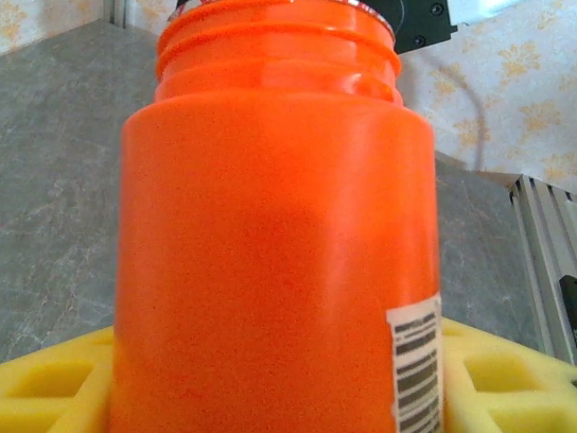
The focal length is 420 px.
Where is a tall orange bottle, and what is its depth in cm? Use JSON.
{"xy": [278, 306], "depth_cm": 4.9}
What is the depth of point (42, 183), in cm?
39.7
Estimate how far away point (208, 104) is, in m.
0.051
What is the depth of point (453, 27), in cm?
21.3
